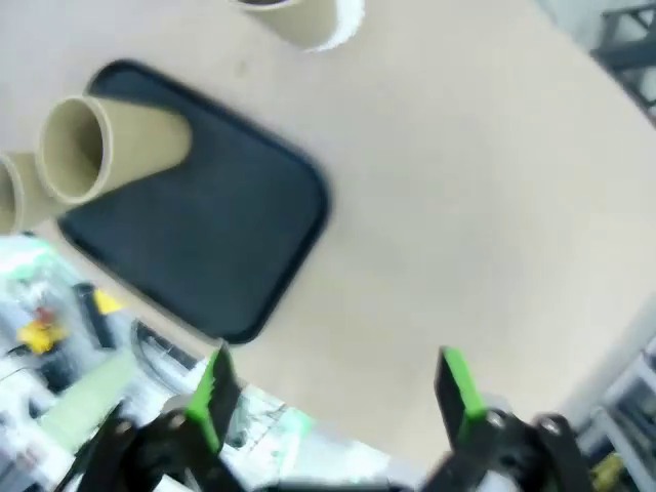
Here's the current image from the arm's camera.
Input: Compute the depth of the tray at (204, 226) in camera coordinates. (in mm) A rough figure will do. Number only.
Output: 402
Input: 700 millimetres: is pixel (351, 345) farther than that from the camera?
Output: Nope
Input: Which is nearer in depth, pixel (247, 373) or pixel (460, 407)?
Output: pixel (460, 407)
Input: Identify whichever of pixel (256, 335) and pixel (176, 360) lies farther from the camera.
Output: pixel (176, 360)
